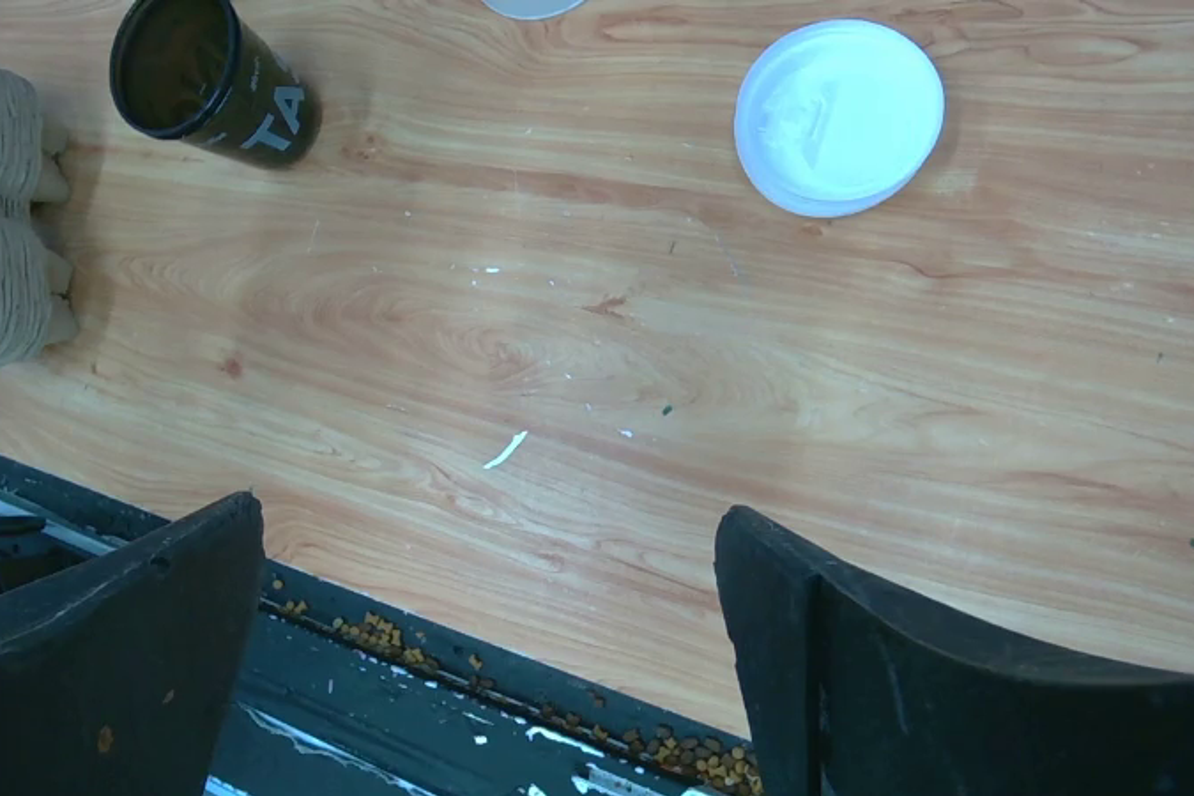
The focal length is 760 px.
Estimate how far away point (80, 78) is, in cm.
58.3
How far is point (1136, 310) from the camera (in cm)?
33.5
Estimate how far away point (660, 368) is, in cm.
41.1
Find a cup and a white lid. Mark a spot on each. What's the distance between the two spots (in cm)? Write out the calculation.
Cup: pixel (225, 78), depth ≈ 40.4 cm
White lid: pixel (841, 92), depth ≈ 36.4 cm
Difference in the image plane ≈ 31.4 cm
Depth difference = 40.4 - 36.4 = 4.0 cm
Total distance = √(difference in the image plane² + depth difference²) = √(31.4² + 4.0²) = 31.7 cm
